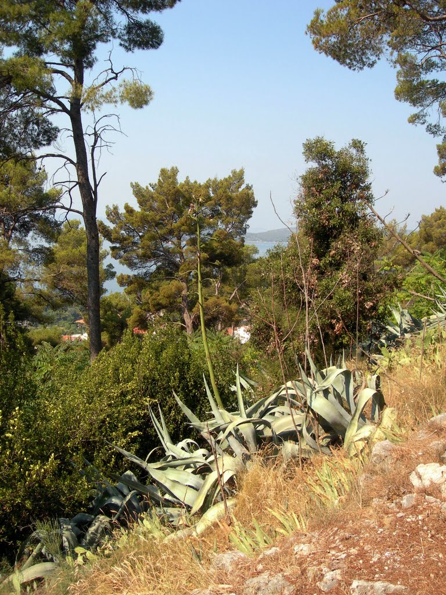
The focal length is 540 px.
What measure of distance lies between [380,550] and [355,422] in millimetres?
1349

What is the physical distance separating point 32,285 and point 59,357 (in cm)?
892

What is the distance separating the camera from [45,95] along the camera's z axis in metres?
10.4

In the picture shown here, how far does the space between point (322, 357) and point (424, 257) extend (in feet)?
8.97

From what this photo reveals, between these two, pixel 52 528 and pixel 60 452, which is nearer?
pixel 52 528

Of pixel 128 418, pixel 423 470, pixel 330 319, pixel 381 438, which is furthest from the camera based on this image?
pixel 330 319

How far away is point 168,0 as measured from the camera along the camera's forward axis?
1229 centimetres

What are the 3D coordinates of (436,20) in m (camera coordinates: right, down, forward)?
(4.67, -6.06, 11.75)

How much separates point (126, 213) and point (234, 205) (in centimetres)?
606

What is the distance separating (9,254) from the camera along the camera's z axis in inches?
676

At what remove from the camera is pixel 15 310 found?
1938cm

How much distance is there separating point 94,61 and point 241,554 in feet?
36.6

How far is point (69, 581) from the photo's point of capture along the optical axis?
2859 millimetres

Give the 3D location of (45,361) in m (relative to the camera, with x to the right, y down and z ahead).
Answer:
(-3.47, 1.25, 10.50)

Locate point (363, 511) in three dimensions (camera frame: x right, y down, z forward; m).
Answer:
(0.70, 1.06, 2.68)

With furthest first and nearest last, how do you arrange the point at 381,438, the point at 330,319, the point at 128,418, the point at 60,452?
the point at 330,319 > the point at 128,418 > the point at 60,452 > the point at 381,438

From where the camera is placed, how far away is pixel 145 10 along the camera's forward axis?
1216cm

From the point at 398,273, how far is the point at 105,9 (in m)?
8.50

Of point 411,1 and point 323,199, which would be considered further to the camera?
point 411,1

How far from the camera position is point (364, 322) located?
29.5 ft

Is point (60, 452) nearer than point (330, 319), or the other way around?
point (60, 452)

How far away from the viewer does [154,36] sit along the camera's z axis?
12.2 metres

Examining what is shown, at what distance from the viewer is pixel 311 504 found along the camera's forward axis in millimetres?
2943
